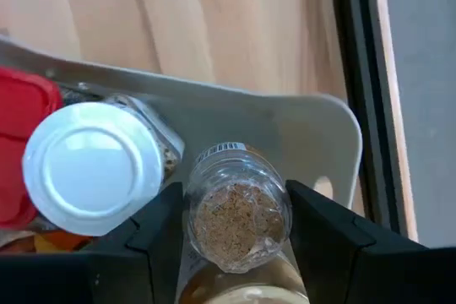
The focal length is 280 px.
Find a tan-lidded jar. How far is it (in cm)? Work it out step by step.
Location: (240, 219)
Endpoints: (190, 209), (289, 204)
Size in pixels = sqrt((289 - 190)**2 + (209 - 204)**2) = 99 px
Physical size ~ 3.3 cm
Distance = focal length * physical size / size in pixels = 280 * 3.3 / 99 = 9.3 cm
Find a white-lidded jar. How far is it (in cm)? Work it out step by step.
Location: (93, 157)
Endpoints: (36, 207), (144, 123)
Size in pixels = sqrt((144 - 36)**2 + (207 - 123)**2) = 137 px
Physical size ~ 4.5 cm
Distance = focal length * physical size / size in pixels = 280 * 4.5 / 137 = 9.2 cm
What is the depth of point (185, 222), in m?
0.093
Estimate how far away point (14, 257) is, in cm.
3.5
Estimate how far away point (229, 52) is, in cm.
19.9
